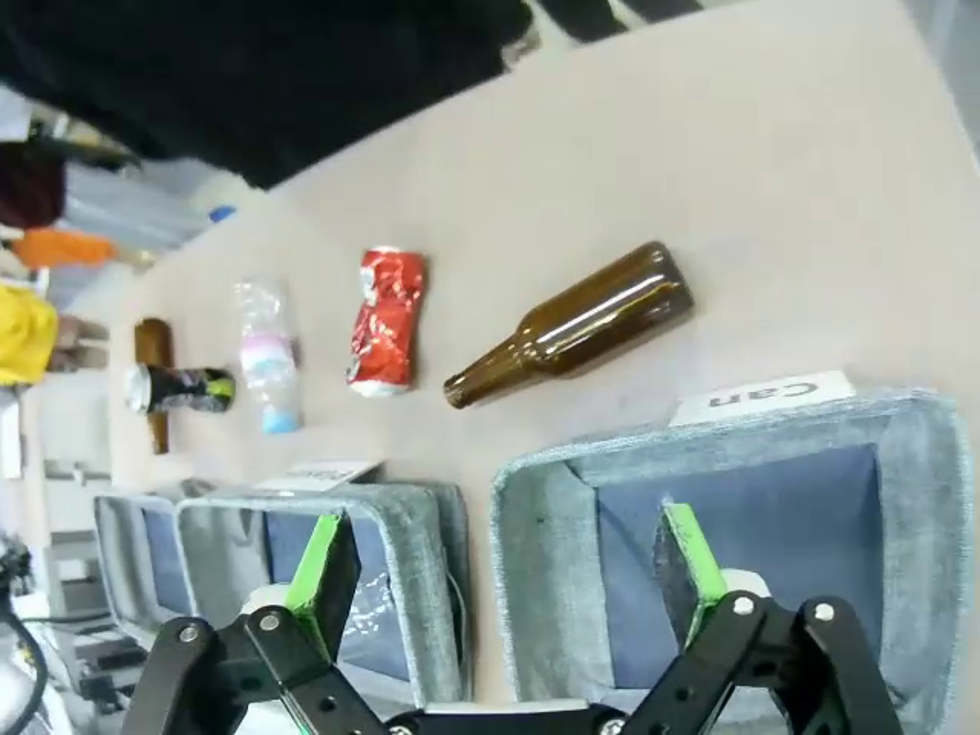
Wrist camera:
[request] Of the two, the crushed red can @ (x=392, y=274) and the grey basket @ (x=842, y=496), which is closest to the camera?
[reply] the grey basket
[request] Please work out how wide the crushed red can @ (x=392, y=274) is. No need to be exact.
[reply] 0.05 m
